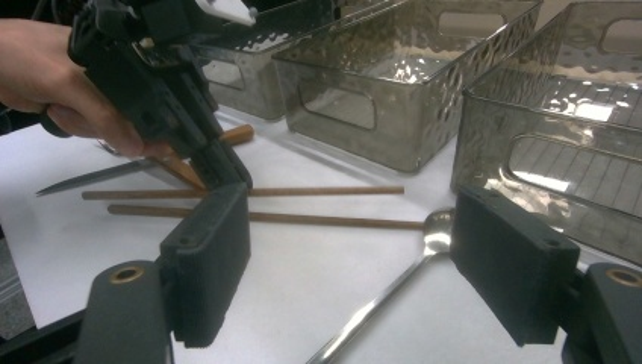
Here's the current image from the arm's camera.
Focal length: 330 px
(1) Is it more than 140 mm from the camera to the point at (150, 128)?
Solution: yes
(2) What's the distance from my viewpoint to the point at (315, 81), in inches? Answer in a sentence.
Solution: In this image, the depth of the point at (315, 81) is roughly 10.8 in.
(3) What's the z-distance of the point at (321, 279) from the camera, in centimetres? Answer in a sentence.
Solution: Measured from the camera, the point at (321, 279) is 19.6 cm away.
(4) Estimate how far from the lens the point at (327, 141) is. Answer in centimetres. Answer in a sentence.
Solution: Along the camera's viewing axis, the point at (327, 141) is 30.8 cm out.
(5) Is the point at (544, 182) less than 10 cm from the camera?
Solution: no
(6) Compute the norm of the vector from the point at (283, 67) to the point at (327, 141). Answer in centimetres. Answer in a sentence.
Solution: The distance of the point at (283, 67) from the point at (327, 141) is about 7.7 cm.
